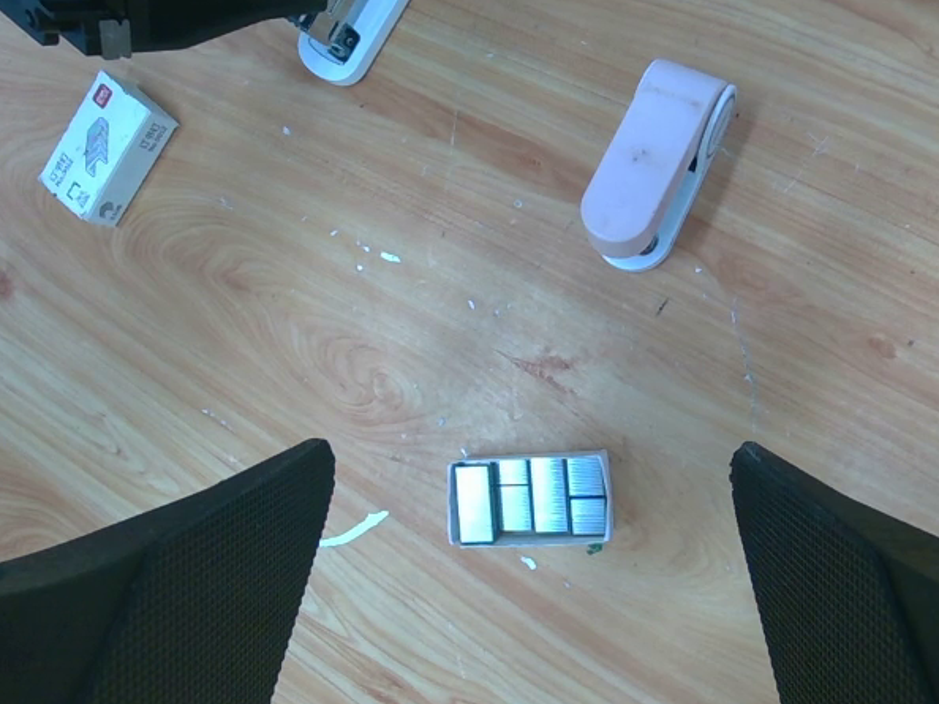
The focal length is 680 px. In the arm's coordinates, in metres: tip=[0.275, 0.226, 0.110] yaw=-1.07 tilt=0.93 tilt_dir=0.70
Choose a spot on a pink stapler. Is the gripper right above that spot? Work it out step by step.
Pink stapler: pixel (644, 187)
Spot straight below the gripper: (607, 432)
Error right in the picture ≈ 0.019 m
Error up in the picture ≈ 0.073 m
Picture right, in the arm's axes = (cos(yaw), sin(yaw)) = (cos(-1.07), sin(-1.07)) = (0.480, -0.877)
Picture up, in the arm's axes = (-sin(yaw), cos(yaw)) = (0.877, 0.480)
Move = error right × picture right + error up × picture up = 0.019 × (0.480, -0.877) + 0.073 × (0.877, 0.480) = (0.073, 0.018) m
Goal = tip + move = (0.275, 0.226) + (0.073, 0.018) = (0.348, 0.244) m
Length of the move = √(0.073² + 0.018²) = 0.075 m
Lined up (within 0.02 m)? 0.075 ≥ 0.02, so no
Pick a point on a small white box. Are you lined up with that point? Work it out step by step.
Small white box: pixel (117, 133)
Spot straight below the gripper: (607, 432)
Error right in the picture ≈ -0.196 m
Error up in the picture ≈ 0.117 m
Picture right, in the arm's axes = (cos(yaw), sin(yaw)) = (cos(-1.07), sin(-1.07)) = (0.480, -0.877)
Picture up, in the arm's axes = (-sin(yaw), cos(yaw)) = (0.877, 0.480)
Move = error right × picture right + error up × picture up = -0.196 × (0.480, -0.877) + 0.117 × (0.877, 0.480) = (0.009, 0.228) m
Goal = tip + move = (0.275, 0.226) + (0.009, 0.228) = (0.284, 0.454) m
Length of the move = √(0.009² + 0.228²) = 0.228 m
Lined up (within 0.02 m)? 0.228 ≥ 0.02, so no
